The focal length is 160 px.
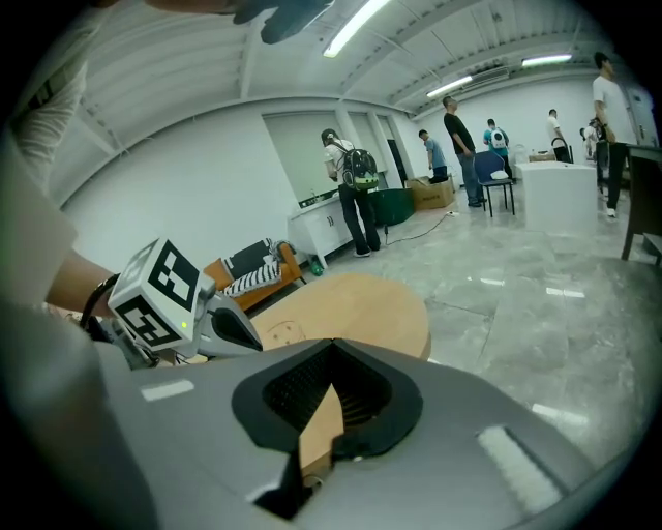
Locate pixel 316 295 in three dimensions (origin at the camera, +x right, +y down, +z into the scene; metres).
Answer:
(-0.060, 0.107, 0.495)

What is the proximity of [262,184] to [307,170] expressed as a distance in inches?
32.53

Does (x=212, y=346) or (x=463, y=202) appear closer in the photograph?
(x=212, y=346)

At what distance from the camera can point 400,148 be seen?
333.5 cm

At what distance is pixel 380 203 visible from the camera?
2.431 meters

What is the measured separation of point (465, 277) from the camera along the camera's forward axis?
2.763 ft

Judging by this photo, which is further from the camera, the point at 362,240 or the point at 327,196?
the point at 327,196

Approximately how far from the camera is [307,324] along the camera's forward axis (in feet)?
1.237

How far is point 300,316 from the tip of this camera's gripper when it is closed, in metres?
0.342

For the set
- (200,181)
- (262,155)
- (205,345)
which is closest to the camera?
(205,345)

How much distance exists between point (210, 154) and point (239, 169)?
17.42 inches

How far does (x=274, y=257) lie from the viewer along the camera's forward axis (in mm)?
1609

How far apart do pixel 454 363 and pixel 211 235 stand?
2387 millimetres

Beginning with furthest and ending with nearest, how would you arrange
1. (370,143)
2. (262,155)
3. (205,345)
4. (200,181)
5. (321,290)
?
(370,143)
(262,155)
(200,181)
(321,290)
(205,345)

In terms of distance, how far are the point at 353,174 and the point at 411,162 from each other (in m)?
3.176

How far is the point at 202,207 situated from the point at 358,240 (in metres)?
1.933

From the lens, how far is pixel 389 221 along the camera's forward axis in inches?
100.90

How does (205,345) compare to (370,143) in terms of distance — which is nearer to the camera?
(205,345)

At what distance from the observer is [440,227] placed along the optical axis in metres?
1.707

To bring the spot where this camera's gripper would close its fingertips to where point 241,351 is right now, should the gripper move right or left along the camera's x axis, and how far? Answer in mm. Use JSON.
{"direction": "left", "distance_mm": 104}

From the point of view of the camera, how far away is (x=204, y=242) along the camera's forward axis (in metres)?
1.548

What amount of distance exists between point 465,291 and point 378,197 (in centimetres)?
204.0

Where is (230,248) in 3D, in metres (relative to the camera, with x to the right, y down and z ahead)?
(-1.297, -0.168, 1.720)

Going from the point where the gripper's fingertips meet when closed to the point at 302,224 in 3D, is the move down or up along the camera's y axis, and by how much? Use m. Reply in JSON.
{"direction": "up", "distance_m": 0.507}

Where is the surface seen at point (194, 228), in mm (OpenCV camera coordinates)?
(-1664, -408, 1469)

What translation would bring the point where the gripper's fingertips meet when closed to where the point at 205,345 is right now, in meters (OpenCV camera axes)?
(-0.120, 0.028, 0.009)

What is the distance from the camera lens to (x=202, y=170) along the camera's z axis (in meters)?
1.410
